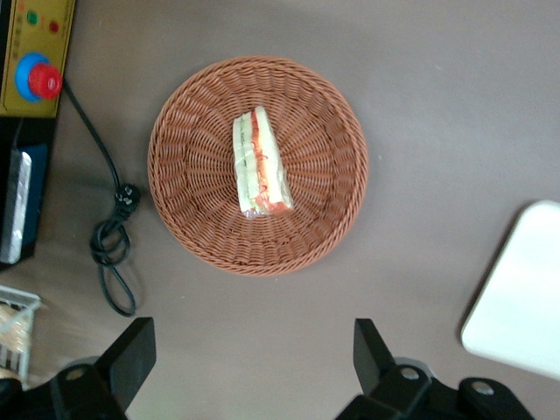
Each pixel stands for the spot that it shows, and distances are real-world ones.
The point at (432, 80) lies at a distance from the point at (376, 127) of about 9.6cm.
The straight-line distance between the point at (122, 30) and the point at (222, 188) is 25.4cm.
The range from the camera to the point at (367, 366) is 12.3cm.
